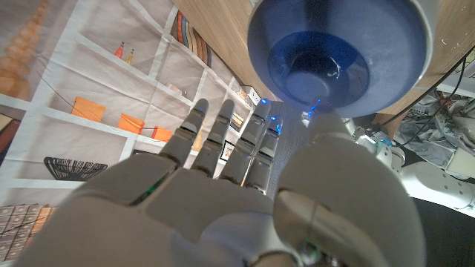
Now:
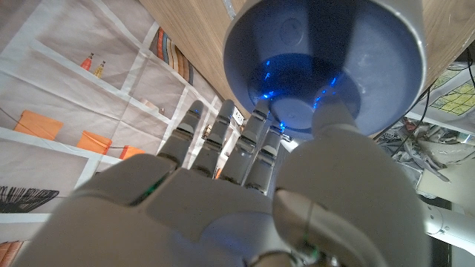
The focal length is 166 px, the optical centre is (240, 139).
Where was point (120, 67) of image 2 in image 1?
[147, 53]
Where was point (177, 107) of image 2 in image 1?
[198, 90]
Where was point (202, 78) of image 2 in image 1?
[219, 60]
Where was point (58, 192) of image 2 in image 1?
[106, 166]
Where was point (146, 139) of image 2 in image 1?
[172, 121]
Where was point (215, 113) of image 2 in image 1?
[233, 94]
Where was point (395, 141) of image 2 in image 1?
[425, 118]
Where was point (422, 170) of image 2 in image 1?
[455, 150]
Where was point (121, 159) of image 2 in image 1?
[152, 138]
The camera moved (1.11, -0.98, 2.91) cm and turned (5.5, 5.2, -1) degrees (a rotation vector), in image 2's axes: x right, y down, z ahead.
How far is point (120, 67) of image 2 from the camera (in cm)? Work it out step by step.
In image 1: (147, 53)
Lens distortion: small, but non-square pixels can throw off triangulation
Estimated depth ~ 44.4 cm
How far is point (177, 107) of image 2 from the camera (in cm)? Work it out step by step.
In image 1: (198, 90)
Lens distortion: small
With the camera's turn undone = (198, 90) rotated by (-5.5, -5.2, 1) degrees = (183, 105)
Parallax in x = 183 - 177 = 6 px, too small to triangulate
Estimated depth ~ 60.8 cm
